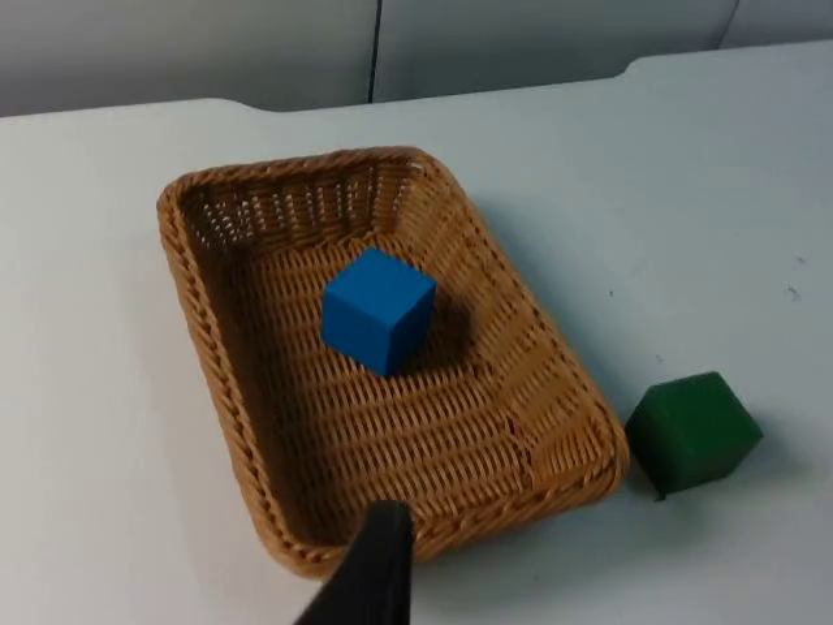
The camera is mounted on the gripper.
Operator: Quick one: depth of the blue cube at [379, 311] in millimetres? Digits only.
Robot: 472
Operator: Check whether the basket at [228, 353] measures more than 90 mm from side to side. Answer yes or no.
Robot: yes
Operator: What distance is the green cube at [693, 434] from the camera at in millimetres? Digits only.
Robot: 458
